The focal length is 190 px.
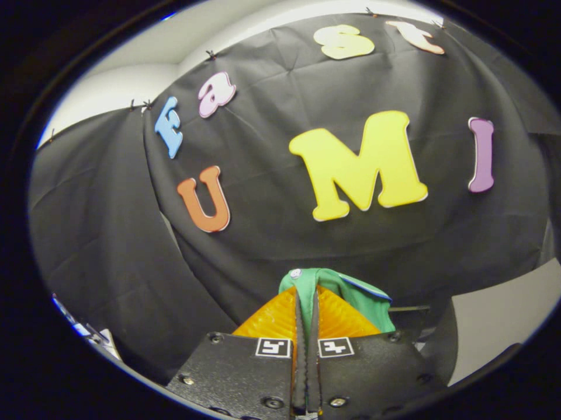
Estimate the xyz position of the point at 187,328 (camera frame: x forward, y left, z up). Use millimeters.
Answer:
(724, 552, -727)

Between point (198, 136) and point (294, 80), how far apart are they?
479mm

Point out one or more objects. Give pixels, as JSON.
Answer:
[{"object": "green garment", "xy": [359, 294]}, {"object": "pale grey panel", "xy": [505, 318]}]

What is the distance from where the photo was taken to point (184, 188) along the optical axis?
81.8cm

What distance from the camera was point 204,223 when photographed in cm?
82.6

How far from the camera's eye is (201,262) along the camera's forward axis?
93.4 cm

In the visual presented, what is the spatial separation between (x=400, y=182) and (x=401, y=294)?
52.9 cm

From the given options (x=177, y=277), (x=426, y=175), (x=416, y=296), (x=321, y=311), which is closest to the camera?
(x=321, y=311)

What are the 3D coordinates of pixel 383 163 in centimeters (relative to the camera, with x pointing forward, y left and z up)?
(45.6, -28.2, 15.2)

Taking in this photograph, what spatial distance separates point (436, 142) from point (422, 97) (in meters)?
0.171

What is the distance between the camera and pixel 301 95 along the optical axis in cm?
47.9

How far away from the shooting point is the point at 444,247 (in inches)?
17.73

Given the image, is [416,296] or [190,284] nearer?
[416,296]

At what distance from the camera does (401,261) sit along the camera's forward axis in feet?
1.746

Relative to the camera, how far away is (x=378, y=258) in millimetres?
563

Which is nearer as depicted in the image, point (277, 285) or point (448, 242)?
point (448, 242)

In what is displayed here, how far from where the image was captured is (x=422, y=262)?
0.502 meters

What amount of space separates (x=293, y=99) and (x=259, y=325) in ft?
2.046
